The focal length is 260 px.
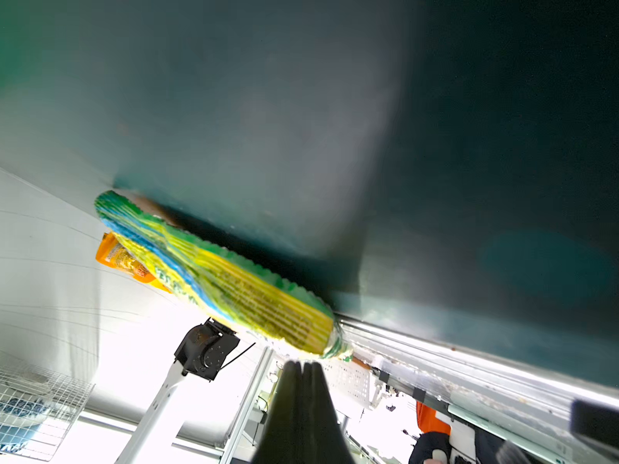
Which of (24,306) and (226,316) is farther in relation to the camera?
(24,306)

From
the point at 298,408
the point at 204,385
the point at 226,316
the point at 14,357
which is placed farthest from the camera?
the point at 14,357

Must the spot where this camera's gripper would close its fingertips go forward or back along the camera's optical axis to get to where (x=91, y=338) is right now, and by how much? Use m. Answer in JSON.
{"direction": "forward", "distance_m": 0.548}

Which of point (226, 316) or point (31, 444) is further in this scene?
point (31, 444)

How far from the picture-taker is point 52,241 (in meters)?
0.612

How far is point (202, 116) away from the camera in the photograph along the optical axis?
3.5 centimetres

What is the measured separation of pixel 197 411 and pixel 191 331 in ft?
1.473

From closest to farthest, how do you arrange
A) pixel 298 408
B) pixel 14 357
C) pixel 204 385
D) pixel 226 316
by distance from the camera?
pixel 298 408
pixel 226 316
pixel 204 385
pixel 14 357

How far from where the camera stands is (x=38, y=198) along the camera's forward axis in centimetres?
60.1

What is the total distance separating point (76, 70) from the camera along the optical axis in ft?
0.129

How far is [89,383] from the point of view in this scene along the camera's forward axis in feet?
2.076

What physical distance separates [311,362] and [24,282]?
84.1 cm

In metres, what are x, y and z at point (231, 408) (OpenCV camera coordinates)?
(-0.248, 0.521, 0.822)

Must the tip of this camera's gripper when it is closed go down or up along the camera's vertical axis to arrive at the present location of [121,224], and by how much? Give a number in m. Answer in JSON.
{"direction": "up", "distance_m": 0.052}

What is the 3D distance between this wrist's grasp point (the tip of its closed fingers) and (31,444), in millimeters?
726

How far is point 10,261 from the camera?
57.2 centimetres

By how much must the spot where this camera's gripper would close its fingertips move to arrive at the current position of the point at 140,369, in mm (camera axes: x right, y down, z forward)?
(-465, 305, 606)

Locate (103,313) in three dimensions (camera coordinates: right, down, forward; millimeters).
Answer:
(-544, 201, 660)

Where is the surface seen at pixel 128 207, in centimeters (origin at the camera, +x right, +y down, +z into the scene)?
(-7.8, -1.0, 10.7)

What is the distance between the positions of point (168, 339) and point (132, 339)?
0.094m

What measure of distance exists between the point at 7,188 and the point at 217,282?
0.842 meters

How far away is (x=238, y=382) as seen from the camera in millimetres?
837

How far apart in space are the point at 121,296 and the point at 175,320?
6.22 inches

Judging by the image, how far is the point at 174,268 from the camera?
101 millimetres

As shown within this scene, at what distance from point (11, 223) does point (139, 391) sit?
0.506 meters

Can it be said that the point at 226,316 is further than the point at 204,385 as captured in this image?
No

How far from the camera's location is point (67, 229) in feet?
2.059
